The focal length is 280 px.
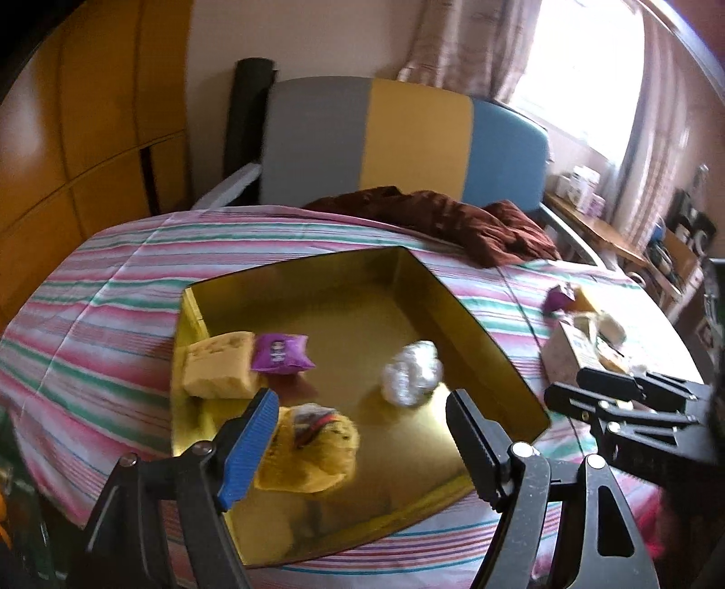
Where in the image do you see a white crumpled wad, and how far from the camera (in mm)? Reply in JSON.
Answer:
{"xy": [413, 372], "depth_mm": 237}

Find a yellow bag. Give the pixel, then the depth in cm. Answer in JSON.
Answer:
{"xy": [313, 449], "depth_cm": 15.8}

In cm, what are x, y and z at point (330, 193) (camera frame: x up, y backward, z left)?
(44.9, -93.2, 11.1)

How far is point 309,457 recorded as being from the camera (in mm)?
157

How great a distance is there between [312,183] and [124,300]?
0.781 metres

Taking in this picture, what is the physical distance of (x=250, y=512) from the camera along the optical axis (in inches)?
6.27

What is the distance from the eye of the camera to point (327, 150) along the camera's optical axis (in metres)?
0.845

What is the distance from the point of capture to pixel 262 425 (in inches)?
3.92

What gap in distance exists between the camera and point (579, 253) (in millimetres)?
720

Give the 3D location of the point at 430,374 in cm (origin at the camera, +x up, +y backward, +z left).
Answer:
(-5.0, -23.5, -6.1)

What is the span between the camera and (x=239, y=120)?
80.9cm

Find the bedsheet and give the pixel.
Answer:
(113, 272)

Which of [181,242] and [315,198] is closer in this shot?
[181,242]

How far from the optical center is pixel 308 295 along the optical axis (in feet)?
1.117

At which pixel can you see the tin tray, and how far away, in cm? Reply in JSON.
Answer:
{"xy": [326, 281], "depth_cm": 34.1}

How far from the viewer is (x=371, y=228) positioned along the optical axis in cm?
49.0

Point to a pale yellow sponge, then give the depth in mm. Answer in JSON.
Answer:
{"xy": [220, 369], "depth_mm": 211}

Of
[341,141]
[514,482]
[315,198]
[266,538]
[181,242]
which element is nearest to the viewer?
[514,482]

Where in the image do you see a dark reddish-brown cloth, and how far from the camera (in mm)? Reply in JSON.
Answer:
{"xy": [453, 218], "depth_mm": 456}

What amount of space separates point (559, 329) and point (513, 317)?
85 millimetres

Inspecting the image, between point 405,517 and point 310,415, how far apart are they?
10.3 cm

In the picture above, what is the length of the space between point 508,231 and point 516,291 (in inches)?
5.58

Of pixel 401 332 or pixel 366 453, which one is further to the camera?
pixel 401 332
